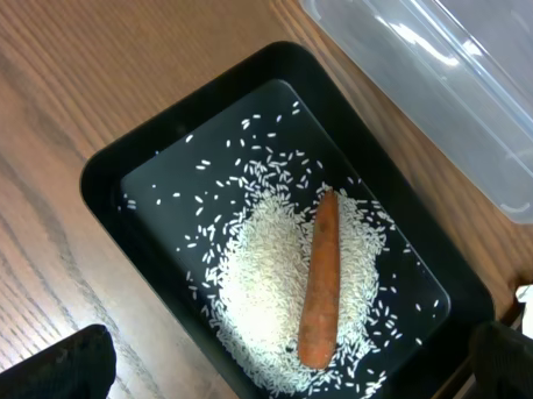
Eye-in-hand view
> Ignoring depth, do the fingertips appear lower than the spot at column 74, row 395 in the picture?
no
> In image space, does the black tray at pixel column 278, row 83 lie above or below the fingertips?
above
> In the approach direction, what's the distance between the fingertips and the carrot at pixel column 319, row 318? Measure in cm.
roughly 13.3 cm
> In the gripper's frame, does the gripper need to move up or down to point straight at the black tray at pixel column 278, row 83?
up
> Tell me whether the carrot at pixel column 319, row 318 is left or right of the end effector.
right
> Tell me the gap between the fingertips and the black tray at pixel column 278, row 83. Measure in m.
roughly 0.251 m
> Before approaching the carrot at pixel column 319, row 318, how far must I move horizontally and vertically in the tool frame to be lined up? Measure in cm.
2.1 cm right, 11.2 cm down
